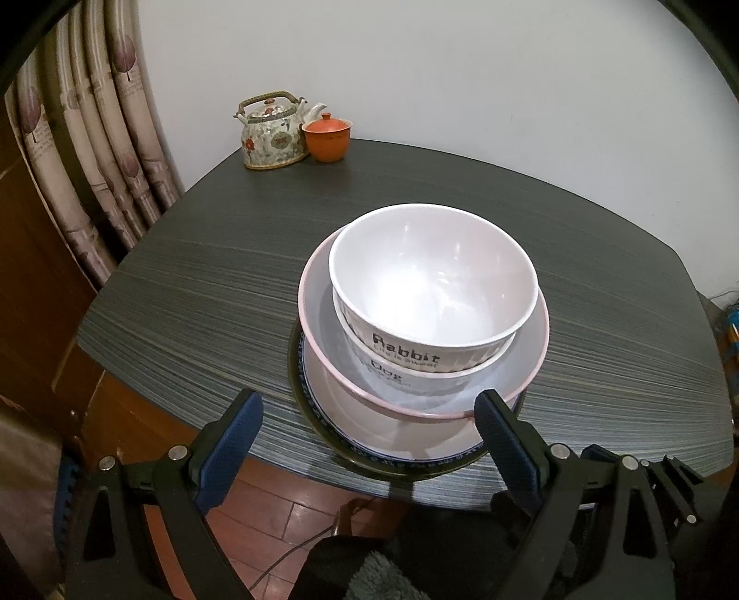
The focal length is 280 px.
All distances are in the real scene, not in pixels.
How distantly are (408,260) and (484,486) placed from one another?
0.183m

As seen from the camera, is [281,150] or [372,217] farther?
[281,150]

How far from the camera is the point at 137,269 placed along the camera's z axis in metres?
0.309

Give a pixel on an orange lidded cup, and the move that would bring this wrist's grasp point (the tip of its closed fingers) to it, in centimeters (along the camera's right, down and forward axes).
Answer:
(328, 136), offset (-6.7, -32.6, 27.3)

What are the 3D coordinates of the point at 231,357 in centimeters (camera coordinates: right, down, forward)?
(-12.8, 4.1, 24.2)

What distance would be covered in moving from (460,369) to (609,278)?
0.388 metres

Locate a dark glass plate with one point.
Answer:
(296, 369)

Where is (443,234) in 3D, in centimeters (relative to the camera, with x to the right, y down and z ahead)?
(5.0, -5.4, 18.5)

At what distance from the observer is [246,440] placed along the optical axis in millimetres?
91

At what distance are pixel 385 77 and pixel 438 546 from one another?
67.8cm

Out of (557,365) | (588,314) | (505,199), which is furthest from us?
(505,199)

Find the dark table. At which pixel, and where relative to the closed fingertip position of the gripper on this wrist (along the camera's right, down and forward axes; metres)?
[231,286], offset (-0.152, -0.065, 0.159)

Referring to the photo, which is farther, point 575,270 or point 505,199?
point 505,199

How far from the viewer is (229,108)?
1.655 feet

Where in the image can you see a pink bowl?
(517, 365)

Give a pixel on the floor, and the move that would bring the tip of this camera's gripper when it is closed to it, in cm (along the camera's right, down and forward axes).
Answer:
(287, 503), offset (-23.5, 50.8, 53.4)

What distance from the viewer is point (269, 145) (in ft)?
1.349

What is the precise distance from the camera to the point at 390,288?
0.187 metres

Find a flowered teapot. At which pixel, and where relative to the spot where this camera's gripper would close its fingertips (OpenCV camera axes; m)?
(273, 132), offset (-0.164, -0.344, 0.267)

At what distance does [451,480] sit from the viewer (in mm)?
185

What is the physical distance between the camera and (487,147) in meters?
0.470

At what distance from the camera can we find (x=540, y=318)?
15.6 centimetres

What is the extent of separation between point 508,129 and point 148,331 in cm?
66.5
